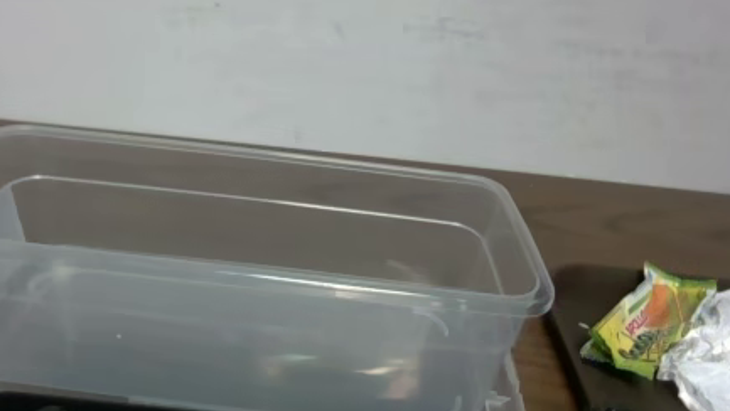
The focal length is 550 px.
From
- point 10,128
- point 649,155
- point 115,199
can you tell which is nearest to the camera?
point 10,128

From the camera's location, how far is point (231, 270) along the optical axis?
23.5 centimetres

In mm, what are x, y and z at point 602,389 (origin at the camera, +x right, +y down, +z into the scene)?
(144, 112, 335)

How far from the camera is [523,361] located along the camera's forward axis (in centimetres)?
35.5

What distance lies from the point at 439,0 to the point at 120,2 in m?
0.315

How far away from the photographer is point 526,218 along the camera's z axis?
536 millimetres

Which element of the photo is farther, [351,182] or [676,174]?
[676,174]

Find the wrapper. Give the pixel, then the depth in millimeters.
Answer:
(648, 319), 381 millimeters

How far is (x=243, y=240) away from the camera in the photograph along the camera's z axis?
0.362 metres

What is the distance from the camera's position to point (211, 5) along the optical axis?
544 mm

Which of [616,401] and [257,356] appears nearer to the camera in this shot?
[257,356]

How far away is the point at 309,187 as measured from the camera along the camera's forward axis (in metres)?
0.344

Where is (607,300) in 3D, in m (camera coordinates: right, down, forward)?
(0.181, 0.072, 0.418)

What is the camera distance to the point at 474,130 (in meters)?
0.606

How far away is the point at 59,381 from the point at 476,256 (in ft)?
0.825

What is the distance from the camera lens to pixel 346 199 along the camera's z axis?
0.346 m

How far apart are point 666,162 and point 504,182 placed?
0.183 metres

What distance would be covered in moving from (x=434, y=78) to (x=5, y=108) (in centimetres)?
47.1

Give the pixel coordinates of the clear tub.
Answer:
[204, 273]
